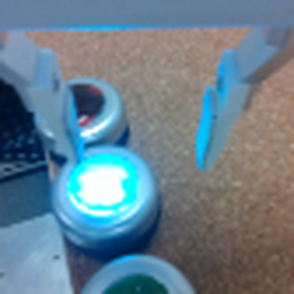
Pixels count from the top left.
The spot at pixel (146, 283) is 4 cm above the work surface.
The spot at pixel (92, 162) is 5 cm above the work surface.
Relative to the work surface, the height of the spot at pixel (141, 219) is 3 cm.
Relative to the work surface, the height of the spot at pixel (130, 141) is 0 cm.
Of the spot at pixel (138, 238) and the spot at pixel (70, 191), the spot at pixel (70, 191) is higher.
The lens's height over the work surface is 24 cm.
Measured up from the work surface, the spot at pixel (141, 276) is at 4 cm.
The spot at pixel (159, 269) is 3 cm above the work surface.
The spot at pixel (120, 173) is 4 cm above the work surface.
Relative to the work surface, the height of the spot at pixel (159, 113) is 0 cm.
